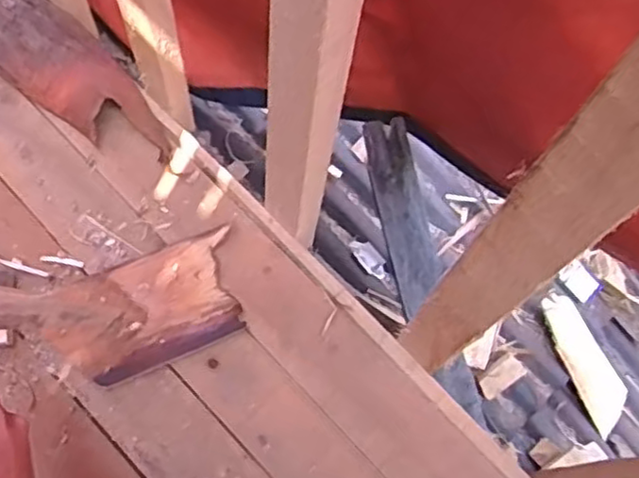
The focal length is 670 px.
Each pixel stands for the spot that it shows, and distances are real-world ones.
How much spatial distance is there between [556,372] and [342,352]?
76.0cm

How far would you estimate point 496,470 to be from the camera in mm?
646

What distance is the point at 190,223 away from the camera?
725mm

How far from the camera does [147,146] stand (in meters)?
0.750

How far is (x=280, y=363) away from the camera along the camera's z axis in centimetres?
67.9

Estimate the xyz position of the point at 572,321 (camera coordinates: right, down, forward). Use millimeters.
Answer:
(473, 161, 1283)

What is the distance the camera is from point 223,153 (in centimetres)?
132.3

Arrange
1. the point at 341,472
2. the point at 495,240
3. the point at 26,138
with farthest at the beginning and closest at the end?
the point at 26,138 > the point at 341,472 > the point at 495,240

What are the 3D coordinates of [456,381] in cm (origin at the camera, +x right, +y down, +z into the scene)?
(23.9, 25.5, 117.9)

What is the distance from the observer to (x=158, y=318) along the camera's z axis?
0.680 meters

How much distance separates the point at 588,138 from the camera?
320mm

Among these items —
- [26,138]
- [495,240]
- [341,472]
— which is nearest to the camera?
[495,240]

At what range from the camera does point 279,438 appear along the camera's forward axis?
25.78 inches

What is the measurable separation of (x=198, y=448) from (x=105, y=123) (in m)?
0.369

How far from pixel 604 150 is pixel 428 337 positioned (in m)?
0.330

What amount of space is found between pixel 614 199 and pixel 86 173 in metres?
0.570

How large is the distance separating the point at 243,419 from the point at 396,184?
2.145 feet

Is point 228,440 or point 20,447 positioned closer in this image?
point 20,447

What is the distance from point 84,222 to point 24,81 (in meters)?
0.173

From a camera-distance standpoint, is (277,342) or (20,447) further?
(277,342)

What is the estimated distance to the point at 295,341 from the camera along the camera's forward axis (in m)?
0.686

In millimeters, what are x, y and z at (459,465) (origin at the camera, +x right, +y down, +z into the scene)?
(136, 223, 646)
